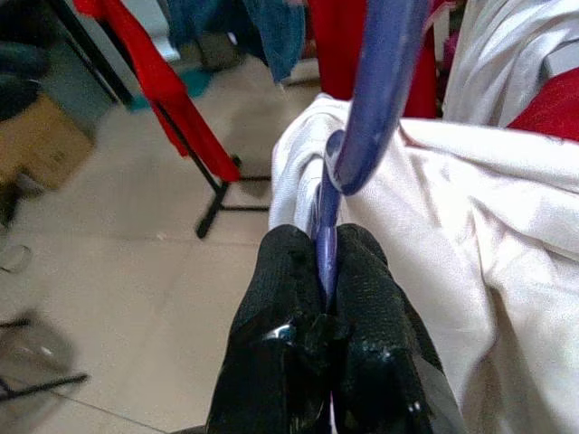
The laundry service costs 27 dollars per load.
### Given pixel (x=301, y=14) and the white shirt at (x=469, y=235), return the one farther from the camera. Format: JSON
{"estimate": "pixel (x=301, y=14)"}

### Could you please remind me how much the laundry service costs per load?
The laundry service costs 27 dollars per load.

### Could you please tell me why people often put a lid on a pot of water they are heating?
A lid keeps heat in, so the water boils sooner.

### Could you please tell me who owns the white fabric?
Sorry, I can't tell.

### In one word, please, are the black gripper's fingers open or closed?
Closed

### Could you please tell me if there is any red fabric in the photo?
Yes, there is red fabric in the photo.

